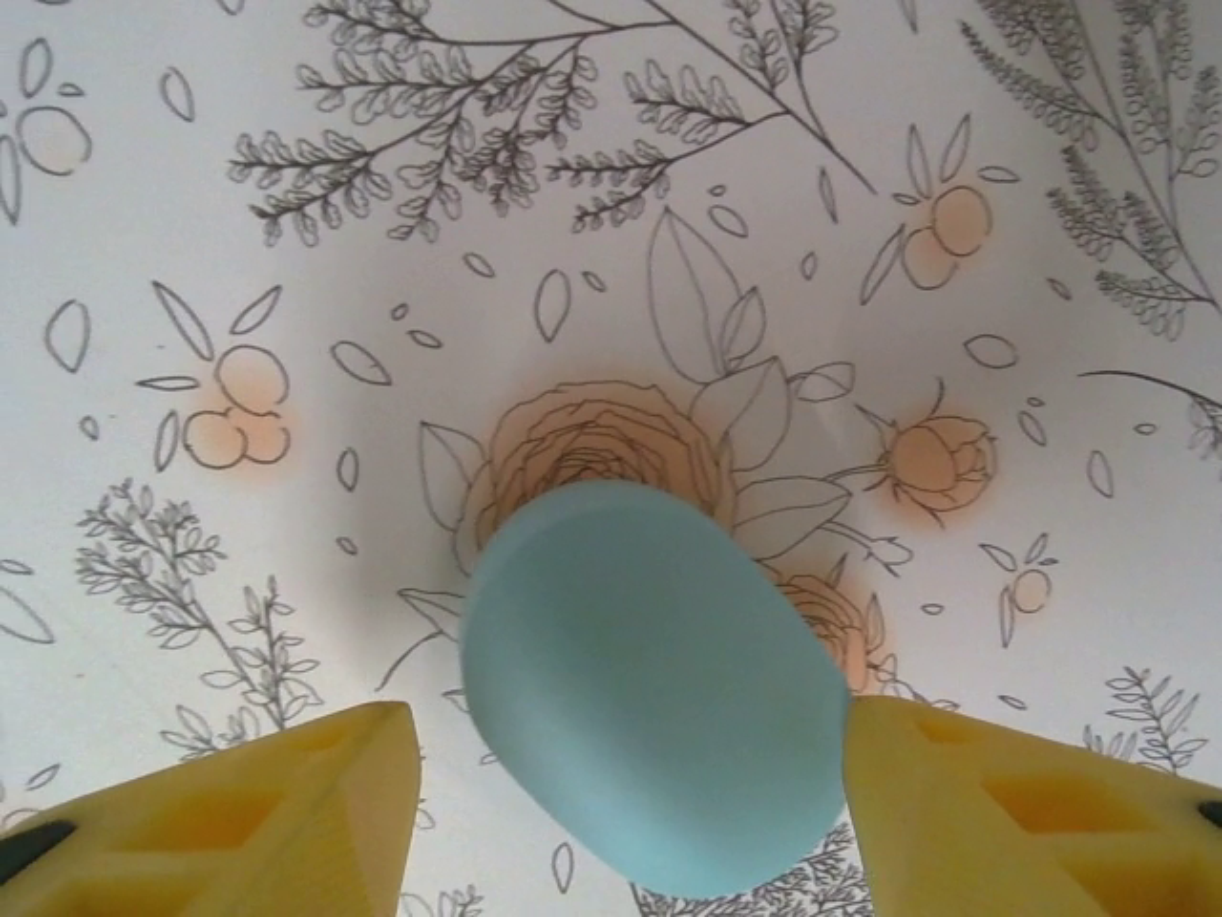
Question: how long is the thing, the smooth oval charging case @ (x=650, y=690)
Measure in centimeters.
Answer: Estimated 5.8 cm.

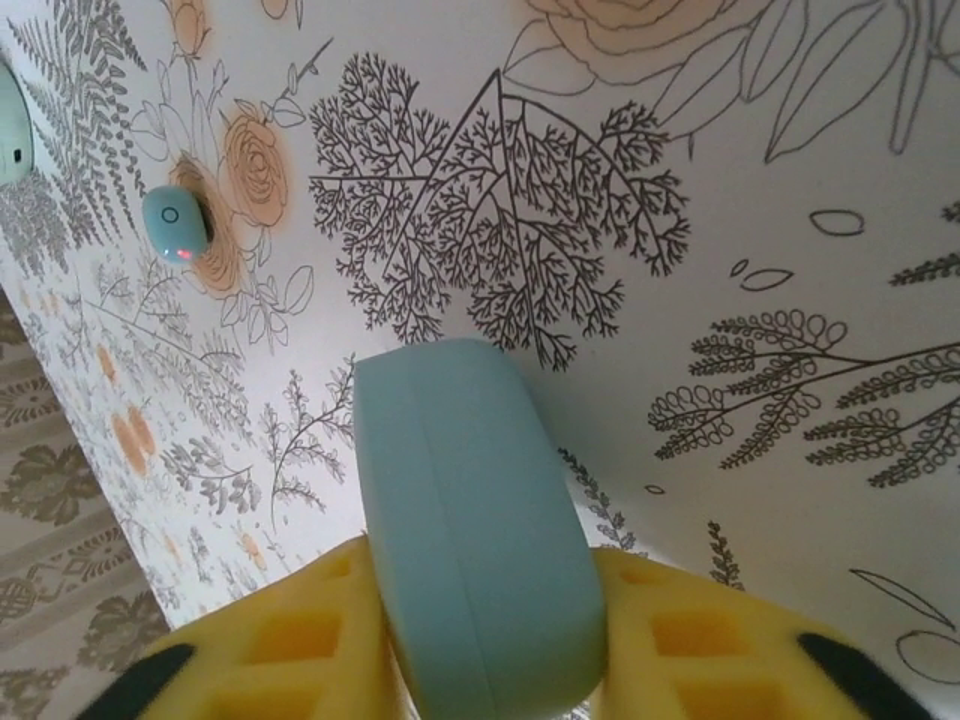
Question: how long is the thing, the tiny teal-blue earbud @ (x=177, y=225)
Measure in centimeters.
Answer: Estimated 2.1 cm.

